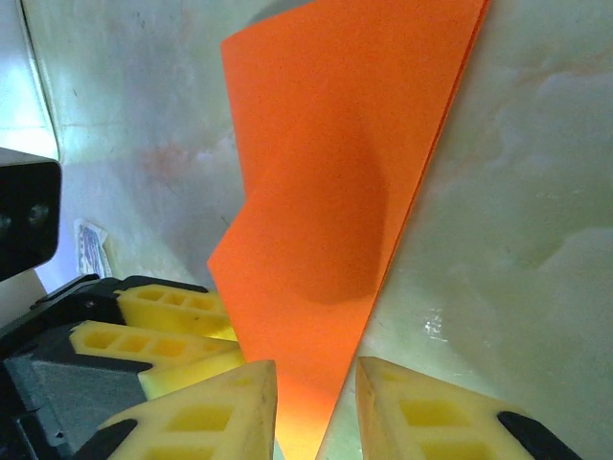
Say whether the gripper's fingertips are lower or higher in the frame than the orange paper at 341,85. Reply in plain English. The gripper's fingertips are lower in the frame.
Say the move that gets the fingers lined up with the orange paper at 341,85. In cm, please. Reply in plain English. To point right at the orange paper at 341,85, I need to shift 0.7 centimeters right and 6.5 centimeters up.
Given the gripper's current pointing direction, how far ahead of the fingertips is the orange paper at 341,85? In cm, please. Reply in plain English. Measured along the approach axis, the fingertips are short of the orange paper at 341,85 by 3.8 centimeters.
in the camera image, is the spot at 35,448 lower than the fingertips Yes.
